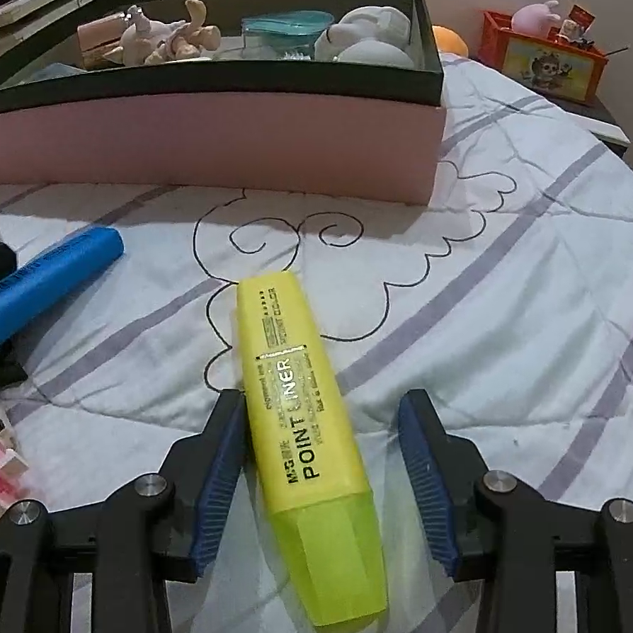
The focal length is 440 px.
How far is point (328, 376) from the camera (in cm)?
11.1
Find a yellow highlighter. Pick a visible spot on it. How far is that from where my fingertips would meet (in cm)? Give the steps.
Where the fingertips would meet: at (323, 414), depth ≈ 12.9 cm
Yellow highlighter: at (307, 458), depth ≈ 9.5 cm
Forward = object depth − fingertip depth = 9.5 − 12.9 = -3.4 cm
Right of the fingertips ≈ -0.4 cm
Down from the fingertips ≈ 0.1 cm
Distance = √(forward² + right² + down²) = √((-3.4)² + (-0.4)² + 0.1²) = 3.4 cm
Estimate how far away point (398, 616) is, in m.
0.080
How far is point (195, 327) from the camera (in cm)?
13.5
